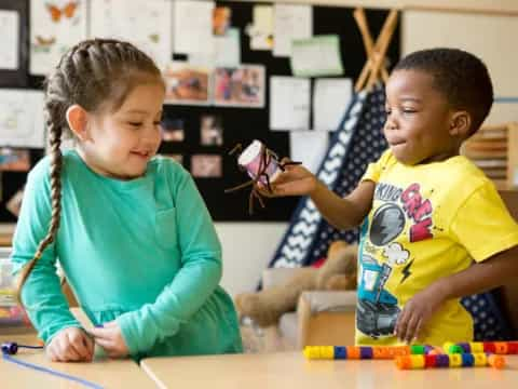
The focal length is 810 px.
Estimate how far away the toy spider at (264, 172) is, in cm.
130.4
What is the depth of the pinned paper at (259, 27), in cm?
410.5
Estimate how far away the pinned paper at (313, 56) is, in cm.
419.1
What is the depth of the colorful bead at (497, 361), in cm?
105.9
